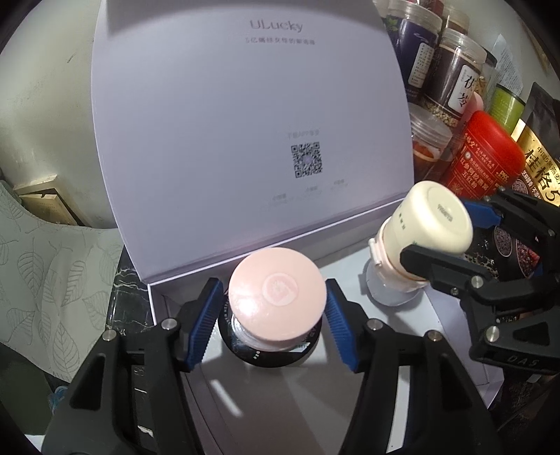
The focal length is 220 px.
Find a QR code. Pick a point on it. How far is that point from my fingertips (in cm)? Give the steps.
Where the fingertips would meet: pixel (273, 280), depth ≈ 13.1 cm
QR code: pixel (308, 163), depth ≈ 11.9 cm
Ahead = object depth - fingertip depth = 11.9 - 13.1 = -1.2 cm
Right of the fingertips ≈ 2.0 cm
Down from the fingertips ≈ -7.0 cm
Total distance = √(ahead² + right² + down²) = √((-1.2)² + 2.0² + (-7.0)²) = 7.4 cm
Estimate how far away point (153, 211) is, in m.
0.097
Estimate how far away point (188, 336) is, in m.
0.069
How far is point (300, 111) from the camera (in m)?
0.108
